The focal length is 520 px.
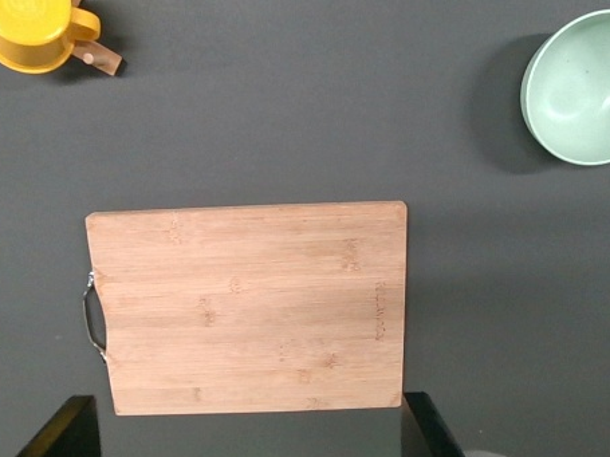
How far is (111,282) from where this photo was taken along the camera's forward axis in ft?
1.79

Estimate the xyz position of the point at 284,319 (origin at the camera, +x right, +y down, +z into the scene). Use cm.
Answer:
(-2.2, 9.9, 56.4)

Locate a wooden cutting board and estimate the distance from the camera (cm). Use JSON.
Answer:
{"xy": [247, 306], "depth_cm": 55.9}

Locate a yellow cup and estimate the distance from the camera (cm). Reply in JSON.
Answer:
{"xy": [26, 15], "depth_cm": 38.6}

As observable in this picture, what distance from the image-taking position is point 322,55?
1.658 feet

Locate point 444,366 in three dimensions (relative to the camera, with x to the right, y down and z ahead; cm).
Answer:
(15.9, 15.8, 59.8)

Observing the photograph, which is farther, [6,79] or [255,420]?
[255,420]

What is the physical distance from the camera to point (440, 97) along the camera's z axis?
0.52 meters

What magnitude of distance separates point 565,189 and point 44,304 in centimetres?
57.2

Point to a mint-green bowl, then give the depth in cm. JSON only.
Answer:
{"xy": [598, 86], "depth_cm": 51.4}

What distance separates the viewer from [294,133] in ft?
1.72

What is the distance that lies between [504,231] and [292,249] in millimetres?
226

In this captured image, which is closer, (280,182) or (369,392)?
(280,182)

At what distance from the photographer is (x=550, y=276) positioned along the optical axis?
0.57m

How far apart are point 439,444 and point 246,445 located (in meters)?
0.55

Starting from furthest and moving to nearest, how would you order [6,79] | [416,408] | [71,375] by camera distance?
[71,375], [6,79], [416,408]

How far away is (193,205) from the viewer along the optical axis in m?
0.54

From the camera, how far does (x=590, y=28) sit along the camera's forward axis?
486 millimetres

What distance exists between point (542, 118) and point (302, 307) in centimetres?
30.8

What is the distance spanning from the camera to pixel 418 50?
1.666 feet
